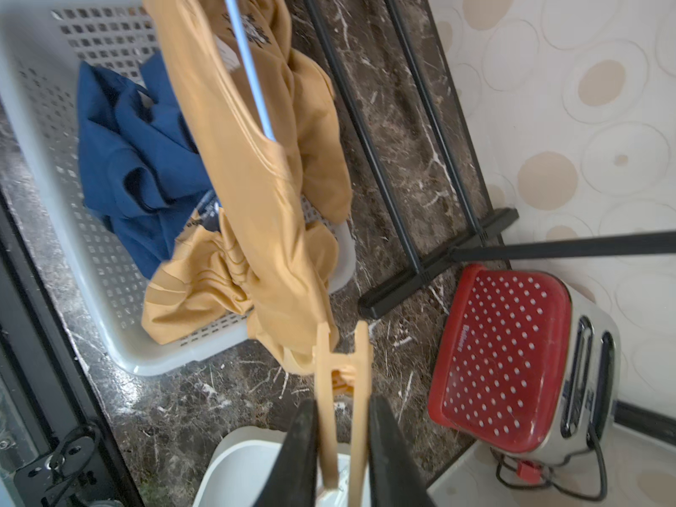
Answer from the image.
From the lens, the tan clothespin seen at 341,364 is about 3.8 inches away.
The distance from the camera to the spot at pixel 621,373 is 20.5 inches.
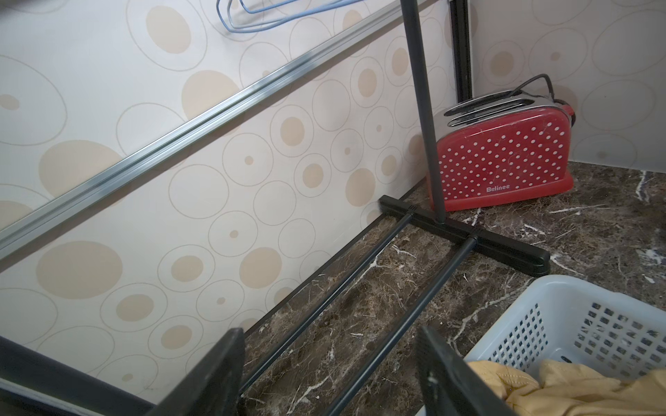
From the lens, the basket seen at 540,299 is about 11.8 inches away.
The distance from the camera to the spot at pixel 170,238 is 18.0 inches.
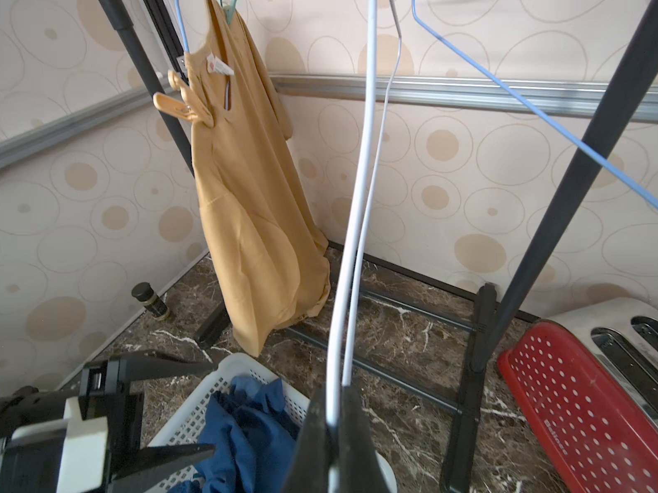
From the lens, the spot at pixel 544,434 is about 17.1 inches away.
The distance from the camera to the spot at pixel 570,93 is 13.6 inches.
